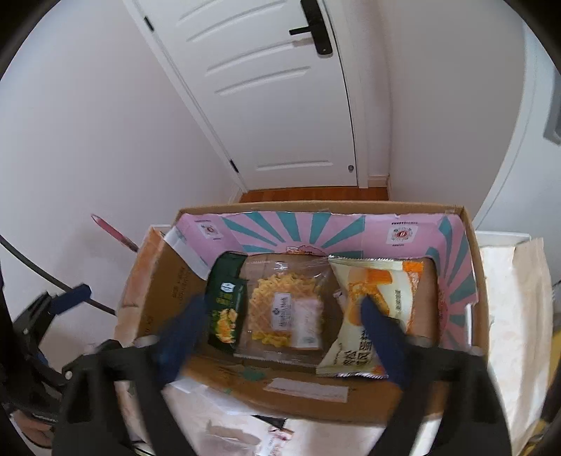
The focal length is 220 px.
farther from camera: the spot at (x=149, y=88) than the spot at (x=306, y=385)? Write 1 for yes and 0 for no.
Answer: 1
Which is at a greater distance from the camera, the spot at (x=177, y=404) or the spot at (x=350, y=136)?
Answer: The spot at (x=350, y=136).
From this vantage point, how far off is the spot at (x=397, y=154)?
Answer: 79.6 centimetres.
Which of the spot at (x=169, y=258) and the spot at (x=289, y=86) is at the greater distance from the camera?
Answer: The spot at (x=289, y=86).
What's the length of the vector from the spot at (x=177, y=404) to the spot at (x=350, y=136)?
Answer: 117.5 centimetres.
